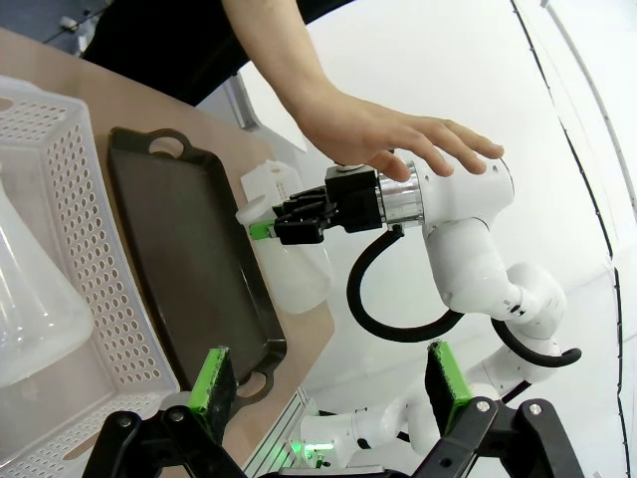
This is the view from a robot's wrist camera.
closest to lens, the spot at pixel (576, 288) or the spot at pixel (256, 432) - The spot at pixel (256, 432).
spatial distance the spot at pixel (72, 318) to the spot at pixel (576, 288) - 1883 millimetres.
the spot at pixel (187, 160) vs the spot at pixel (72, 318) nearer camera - The spot at pixel (72, 318).
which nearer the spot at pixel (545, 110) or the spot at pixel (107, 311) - The spot at pixel (107, 311).
